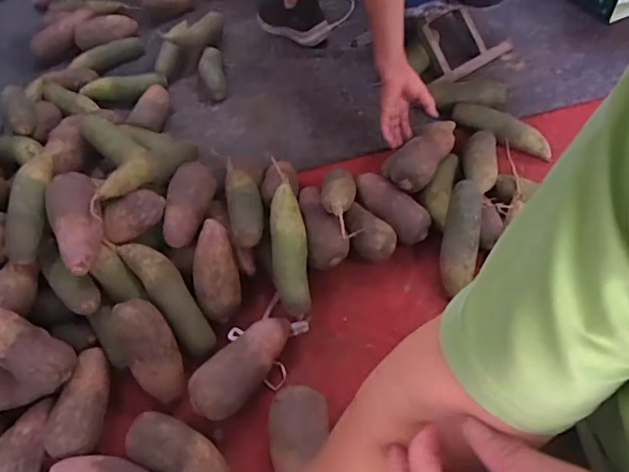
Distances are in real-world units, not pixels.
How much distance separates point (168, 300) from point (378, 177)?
41.7 centimetres

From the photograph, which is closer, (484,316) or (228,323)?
(484,316)

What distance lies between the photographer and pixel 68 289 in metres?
0.76

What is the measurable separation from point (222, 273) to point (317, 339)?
0.18 m

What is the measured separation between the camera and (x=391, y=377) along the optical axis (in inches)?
11.79

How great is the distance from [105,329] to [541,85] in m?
0.98

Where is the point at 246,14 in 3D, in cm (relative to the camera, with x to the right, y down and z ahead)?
(-19.3, -61.9, 146.5)

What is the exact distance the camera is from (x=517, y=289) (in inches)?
9.38

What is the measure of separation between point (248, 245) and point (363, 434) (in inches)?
20.90

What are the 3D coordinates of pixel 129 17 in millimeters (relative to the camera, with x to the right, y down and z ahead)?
(-486, -574, 1359)

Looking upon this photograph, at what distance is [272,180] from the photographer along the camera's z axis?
0.90 m

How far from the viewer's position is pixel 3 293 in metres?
0.75

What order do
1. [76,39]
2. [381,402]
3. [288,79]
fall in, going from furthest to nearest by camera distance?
1. [76,39]
2. [288,79]
3. [381,402]

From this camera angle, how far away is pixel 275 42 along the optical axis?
1306 millimetres

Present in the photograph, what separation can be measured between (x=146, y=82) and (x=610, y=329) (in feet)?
3.89

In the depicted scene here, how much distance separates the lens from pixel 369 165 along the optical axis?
101.7 centimetres

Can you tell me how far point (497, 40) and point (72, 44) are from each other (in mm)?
1080

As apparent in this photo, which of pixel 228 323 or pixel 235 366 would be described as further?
pixel 228 323

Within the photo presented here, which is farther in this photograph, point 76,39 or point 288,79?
point 76,39

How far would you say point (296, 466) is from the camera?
0.64m

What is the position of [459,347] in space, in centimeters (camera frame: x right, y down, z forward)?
(7.1, 5.5, 26.2)

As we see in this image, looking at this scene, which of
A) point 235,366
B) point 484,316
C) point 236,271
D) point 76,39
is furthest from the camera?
point 76,39

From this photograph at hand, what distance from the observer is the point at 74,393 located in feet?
2.34
